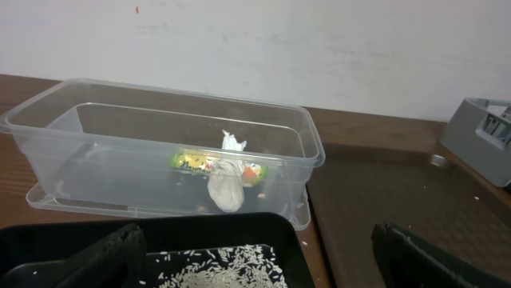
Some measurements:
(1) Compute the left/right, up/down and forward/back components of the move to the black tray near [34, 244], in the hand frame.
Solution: Left by 7.7 inches, down by 4.2 inches, forward by 3.6 inches
